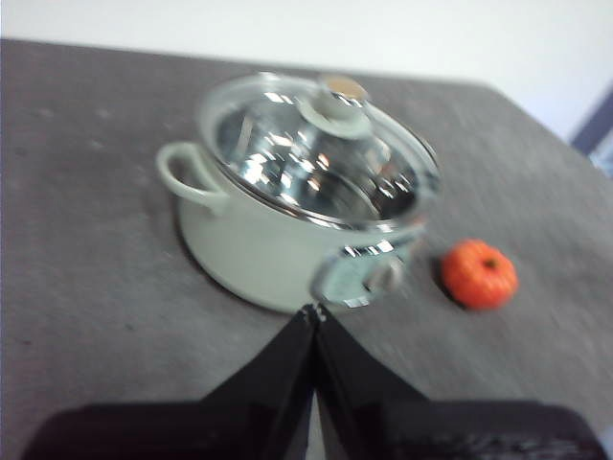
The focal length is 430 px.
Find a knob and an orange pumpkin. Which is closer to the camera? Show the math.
Knob: pixel (386, 275), depth ≈ 37.5 cm
Orange pumpkin: pixel (480, 277), depth ≈ 47.8 cm
Comparison: 37.5 < 47.8
Closer to the camera: knob
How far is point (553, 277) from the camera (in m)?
0.602
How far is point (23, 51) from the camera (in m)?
0.630
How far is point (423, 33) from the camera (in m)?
0.967
